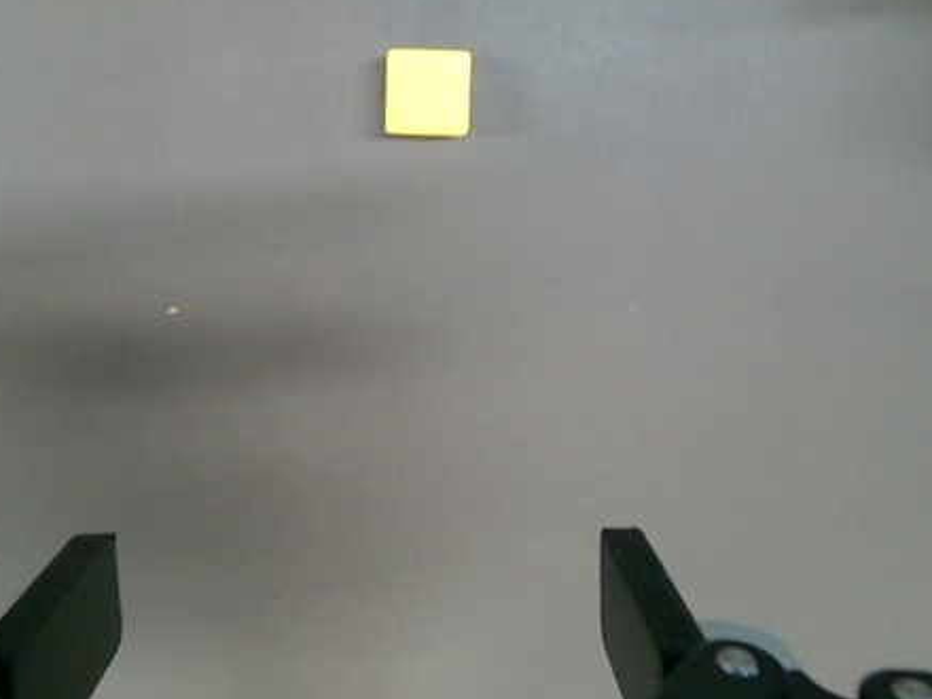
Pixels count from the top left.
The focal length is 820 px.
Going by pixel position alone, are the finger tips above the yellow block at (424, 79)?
No

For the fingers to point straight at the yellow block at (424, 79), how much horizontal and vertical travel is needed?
20 mm to the right; 121 mm up

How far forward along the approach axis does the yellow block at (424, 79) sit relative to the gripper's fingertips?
About 344 mm

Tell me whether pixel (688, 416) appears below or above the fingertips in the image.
Above

